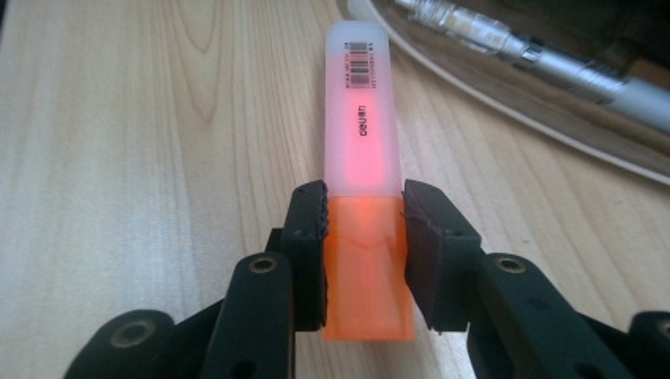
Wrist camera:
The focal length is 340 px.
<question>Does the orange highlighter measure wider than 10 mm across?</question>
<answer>Yes.</answer>
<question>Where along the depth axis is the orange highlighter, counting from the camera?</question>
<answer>Looks like 83 mm.</answer>
